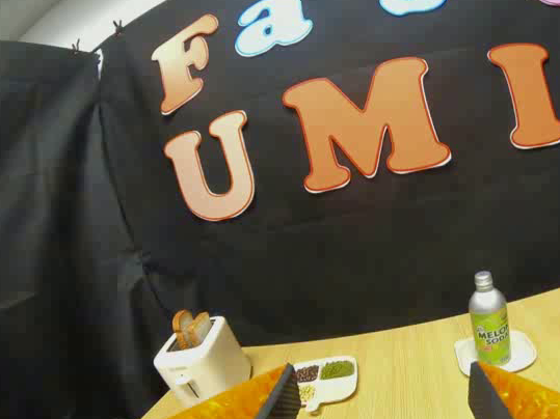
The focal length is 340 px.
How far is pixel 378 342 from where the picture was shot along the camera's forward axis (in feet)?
2.143

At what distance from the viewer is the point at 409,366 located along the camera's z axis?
0.522m

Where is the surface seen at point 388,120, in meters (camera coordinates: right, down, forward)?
(0.234, -0.236, 0.724)

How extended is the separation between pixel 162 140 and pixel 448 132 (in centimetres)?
78.7

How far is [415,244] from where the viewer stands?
2.438 feet

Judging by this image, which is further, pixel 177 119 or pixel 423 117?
pixel 177 119

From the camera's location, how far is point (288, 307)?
2.961 ft

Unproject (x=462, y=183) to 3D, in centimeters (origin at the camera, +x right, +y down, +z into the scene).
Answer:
(40.4, -7.4, 68.2)

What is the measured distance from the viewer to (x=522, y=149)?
2.021ft

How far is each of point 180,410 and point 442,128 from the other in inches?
35.69

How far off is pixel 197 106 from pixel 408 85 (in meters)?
0.565

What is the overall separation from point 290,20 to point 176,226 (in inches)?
28.63

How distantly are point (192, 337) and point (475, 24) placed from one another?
0.987m

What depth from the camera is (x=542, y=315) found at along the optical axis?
487mm

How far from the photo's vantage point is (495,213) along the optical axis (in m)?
0.663

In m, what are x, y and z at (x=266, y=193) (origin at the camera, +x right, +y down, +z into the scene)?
(-0.036, -0.047, 0.866)

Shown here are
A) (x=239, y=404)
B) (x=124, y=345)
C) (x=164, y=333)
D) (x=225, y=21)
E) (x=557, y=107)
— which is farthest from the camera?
(x=164, y=333)

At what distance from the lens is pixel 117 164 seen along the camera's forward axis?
3.387 ft

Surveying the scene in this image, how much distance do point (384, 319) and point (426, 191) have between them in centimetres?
39.3

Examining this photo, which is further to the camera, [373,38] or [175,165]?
[175,165]

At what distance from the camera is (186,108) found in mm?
925

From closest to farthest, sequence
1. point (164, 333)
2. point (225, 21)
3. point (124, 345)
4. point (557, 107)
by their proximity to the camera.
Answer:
1. point (557, 107)
2. point (225, 21)
3. point (124, 345)
4. point (164, 333)

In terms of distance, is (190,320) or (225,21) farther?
(225,21)
